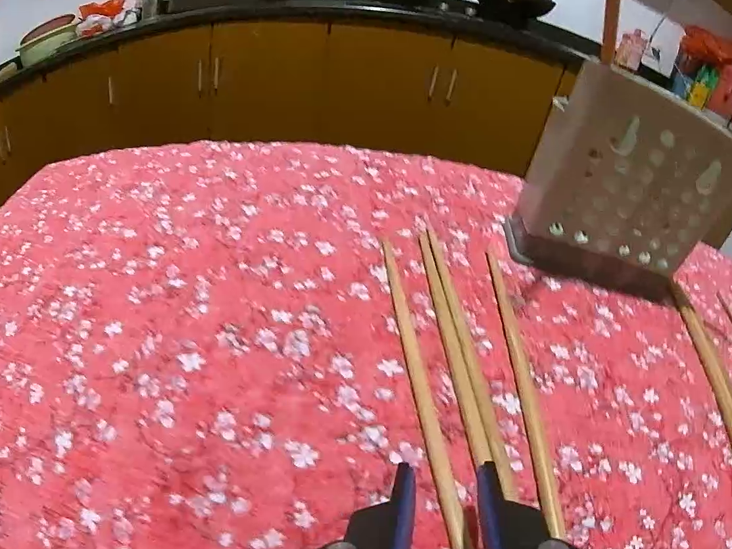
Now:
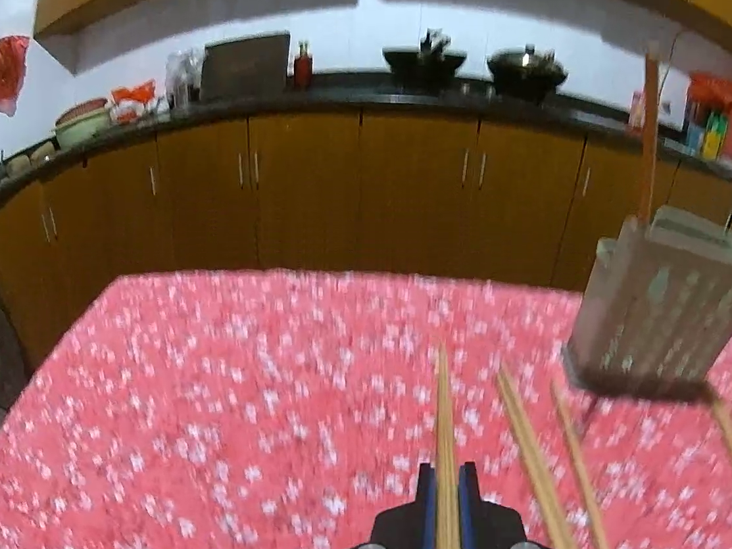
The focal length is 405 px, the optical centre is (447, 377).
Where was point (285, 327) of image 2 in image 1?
[192, 188]
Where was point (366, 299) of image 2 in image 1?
[286, 161]
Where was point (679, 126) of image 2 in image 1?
[667, 73]
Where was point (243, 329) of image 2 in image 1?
[148, 191]
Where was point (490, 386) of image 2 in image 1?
[410, 246]
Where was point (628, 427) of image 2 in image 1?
[580, 309]
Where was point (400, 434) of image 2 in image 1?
[288, 286]
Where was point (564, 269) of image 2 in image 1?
hidden
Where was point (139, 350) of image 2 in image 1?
[45, 222]
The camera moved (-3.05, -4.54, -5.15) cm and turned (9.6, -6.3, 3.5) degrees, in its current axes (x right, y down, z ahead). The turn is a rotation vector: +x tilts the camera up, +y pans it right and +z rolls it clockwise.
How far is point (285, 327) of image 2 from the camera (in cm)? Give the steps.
In image 1: (192, 188)
Lens distortion: too large to triangulate
Estimated depth ~ 32.3 cm
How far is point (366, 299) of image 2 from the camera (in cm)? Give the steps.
In image 1: (286, 161)
Lens distortion: too large to triangulate
Estimated depth ~ 36.6 cm
